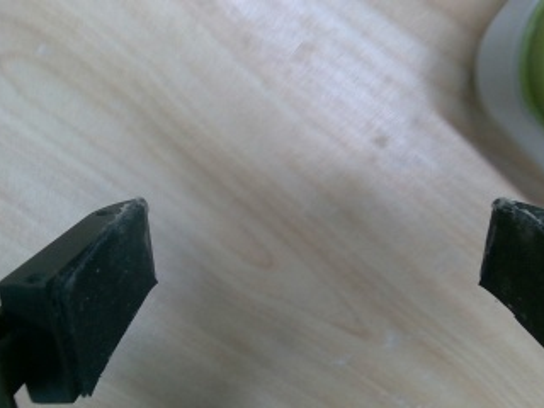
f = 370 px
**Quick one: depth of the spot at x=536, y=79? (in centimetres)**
9.6 cm.

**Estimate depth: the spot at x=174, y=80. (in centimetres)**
11.8 cm.

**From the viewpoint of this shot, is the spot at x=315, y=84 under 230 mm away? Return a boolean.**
True

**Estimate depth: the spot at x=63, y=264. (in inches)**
2.5 in.

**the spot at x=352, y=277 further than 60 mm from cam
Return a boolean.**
True

